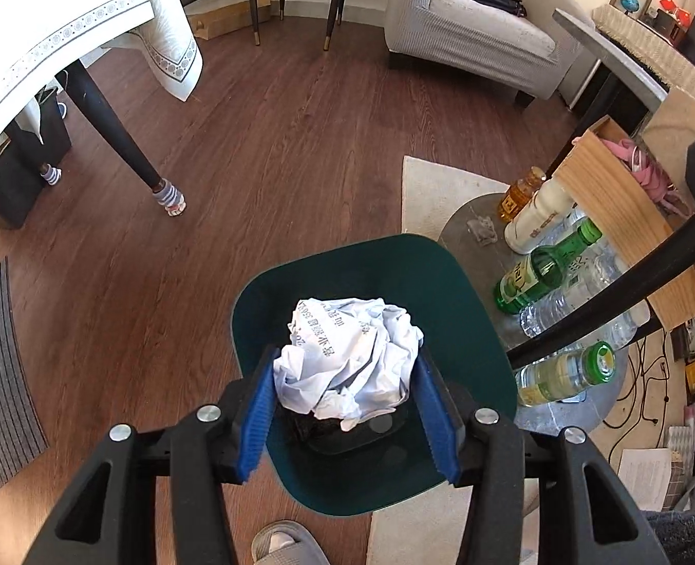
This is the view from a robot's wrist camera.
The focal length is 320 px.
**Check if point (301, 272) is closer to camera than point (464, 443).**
No.

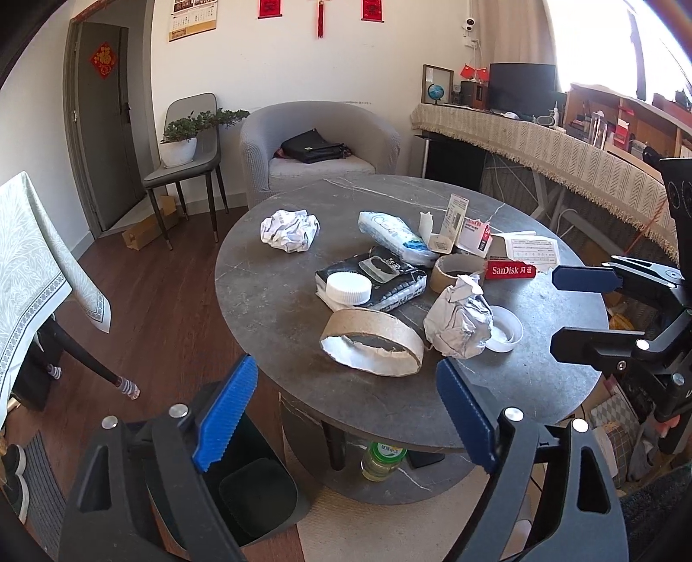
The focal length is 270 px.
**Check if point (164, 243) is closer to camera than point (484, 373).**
No.

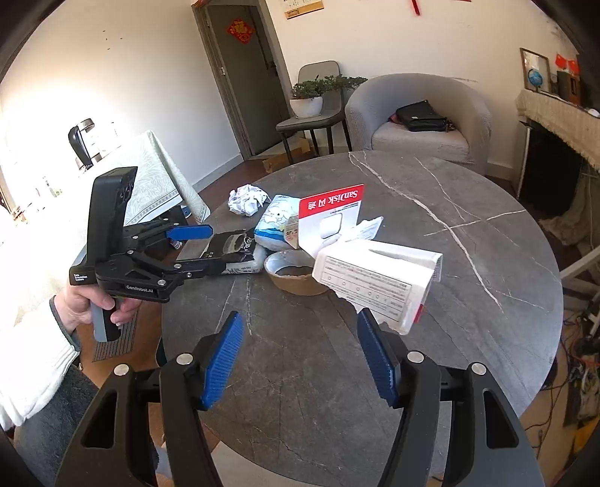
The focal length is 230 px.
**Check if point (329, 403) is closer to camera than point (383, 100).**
Yes.

